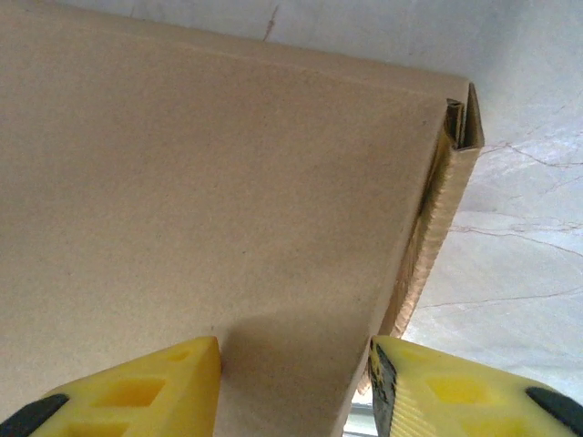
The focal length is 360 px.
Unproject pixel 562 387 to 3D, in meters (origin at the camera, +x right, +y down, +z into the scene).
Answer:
(0.131, 0.080, 0.168)

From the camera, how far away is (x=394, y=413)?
0.235 feet

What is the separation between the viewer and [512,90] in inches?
4.14

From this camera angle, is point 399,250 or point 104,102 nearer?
point 399,250

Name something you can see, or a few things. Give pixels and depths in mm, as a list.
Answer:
- paper box [229, 182]: 97 mm

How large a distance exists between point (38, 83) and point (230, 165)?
7.5 cm

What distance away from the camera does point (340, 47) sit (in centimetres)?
11.9

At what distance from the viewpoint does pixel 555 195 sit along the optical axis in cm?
11.8

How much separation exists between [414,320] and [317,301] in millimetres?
113

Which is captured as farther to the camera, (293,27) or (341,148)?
(293,27)

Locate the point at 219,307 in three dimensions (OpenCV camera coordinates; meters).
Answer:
(-0.019, 0.025, 0.100)

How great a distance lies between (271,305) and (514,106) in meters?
0.094

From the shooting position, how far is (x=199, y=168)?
100mm

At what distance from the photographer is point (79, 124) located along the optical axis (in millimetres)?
112

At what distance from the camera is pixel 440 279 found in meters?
0.161

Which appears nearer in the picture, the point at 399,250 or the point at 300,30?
the point at 399,250

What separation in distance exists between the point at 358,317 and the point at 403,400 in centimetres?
2.6

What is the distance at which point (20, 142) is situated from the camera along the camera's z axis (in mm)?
117
